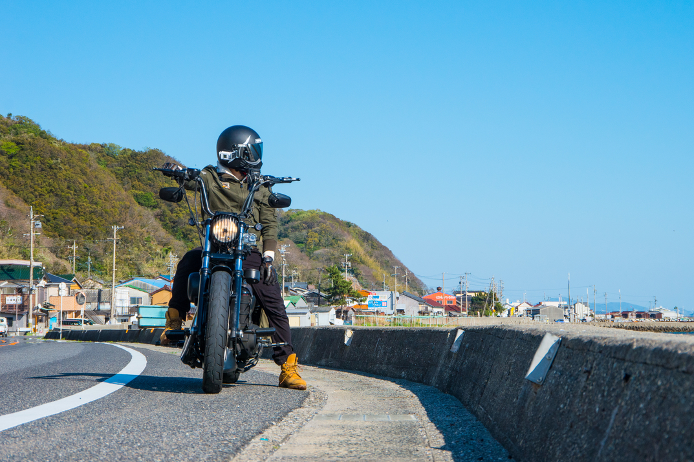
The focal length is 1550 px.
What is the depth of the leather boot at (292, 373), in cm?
885.0
